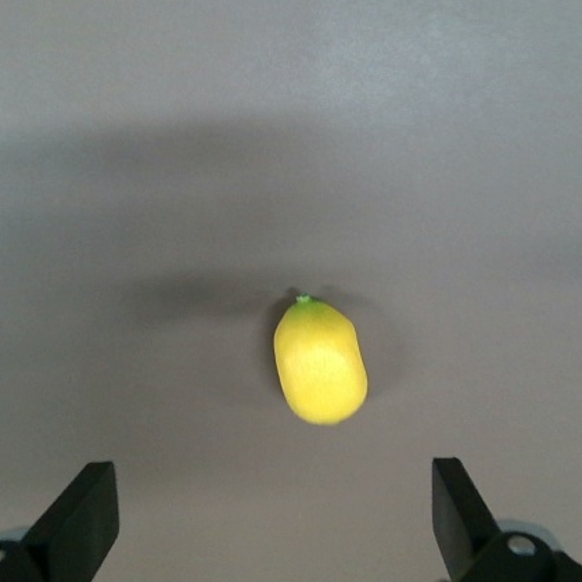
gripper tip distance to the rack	not visible
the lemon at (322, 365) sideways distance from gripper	2.0 cm right
